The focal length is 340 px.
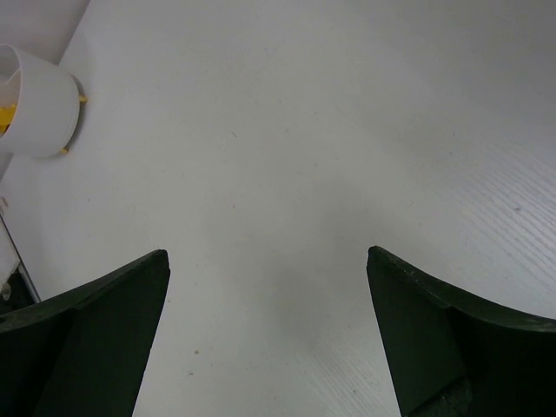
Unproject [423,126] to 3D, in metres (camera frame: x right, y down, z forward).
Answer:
(0.123, -0.072, 0.292)

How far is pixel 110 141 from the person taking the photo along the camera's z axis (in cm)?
49.5

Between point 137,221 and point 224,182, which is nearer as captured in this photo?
point 224,182

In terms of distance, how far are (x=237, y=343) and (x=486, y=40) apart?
36.2 cm

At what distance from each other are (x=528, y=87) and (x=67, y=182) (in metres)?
0.600

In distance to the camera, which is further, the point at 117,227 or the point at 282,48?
the point at 117,227

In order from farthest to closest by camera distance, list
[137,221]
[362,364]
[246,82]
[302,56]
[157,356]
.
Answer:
1. [137,221]
2. [157,356]
3. [246,82]
4. [302,56]
5. [362,364]

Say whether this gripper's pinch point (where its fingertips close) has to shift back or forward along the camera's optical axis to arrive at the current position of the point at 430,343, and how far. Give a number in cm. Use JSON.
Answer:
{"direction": "back", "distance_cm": 6.2}

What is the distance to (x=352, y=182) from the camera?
0.319 meters

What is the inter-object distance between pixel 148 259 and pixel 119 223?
15.12 inches

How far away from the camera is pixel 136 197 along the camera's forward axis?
1.506 ft

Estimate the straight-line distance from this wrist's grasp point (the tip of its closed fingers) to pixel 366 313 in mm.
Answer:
189

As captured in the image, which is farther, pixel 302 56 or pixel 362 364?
pixel 302 56

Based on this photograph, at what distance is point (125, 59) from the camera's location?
494 mm

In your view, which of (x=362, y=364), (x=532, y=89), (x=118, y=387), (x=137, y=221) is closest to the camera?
(x=118, y=387)

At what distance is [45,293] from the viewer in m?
0.548

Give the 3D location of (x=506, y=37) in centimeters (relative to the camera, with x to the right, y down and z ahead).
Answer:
(17.8, -13.7, 26.8)

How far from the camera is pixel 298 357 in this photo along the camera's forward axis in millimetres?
331

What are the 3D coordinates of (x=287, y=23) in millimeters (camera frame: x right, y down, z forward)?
(9, -201, 365)

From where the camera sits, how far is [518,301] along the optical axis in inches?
9.88

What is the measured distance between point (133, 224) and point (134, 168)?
0.076 meters

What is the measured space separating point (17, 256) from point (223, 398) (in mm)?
475

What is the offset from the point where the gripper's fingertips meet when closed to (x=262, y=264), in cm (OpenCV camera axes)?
(-1.2, 3.6, 20.8)

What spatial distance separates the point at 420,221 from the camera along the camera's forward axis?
11.32 inches

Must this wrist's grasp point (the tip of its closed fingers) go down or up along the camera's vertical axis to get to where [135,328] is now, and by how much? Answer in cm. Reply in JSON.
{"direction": "down", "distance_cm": 2.0}

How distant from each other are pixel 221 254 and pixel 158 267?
25.0 cm

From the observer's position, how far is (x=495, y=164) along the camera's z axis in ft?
0.869
